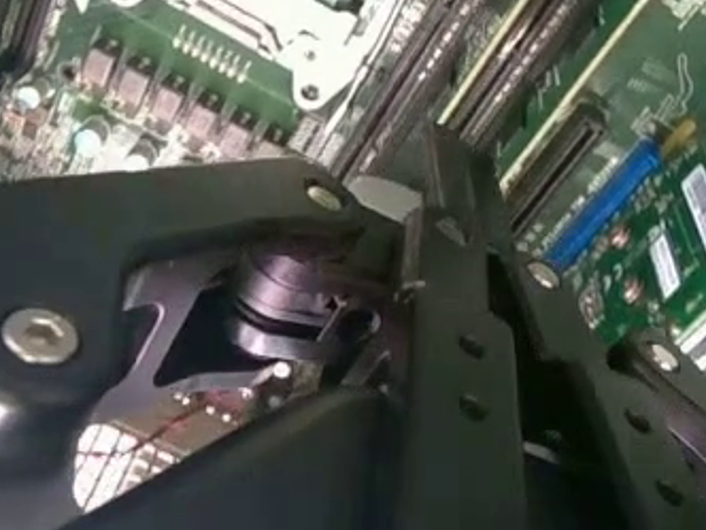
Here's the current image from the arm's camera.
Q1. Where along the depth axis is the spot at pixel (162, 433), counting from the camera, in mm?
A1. Approximately 274 mm

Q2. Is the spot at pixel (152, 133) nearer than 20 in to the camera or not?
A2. Yes

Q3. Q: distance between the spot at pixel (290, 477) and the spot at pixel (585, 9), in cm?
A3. Approximately 16.3 cm

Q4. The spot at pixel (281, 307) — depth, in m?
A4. Approximately 0.116 m

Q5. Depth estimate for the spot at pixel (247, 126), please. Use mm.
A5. Approximately 236 mm

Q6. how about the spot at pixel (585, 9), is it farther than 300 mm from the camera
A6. No

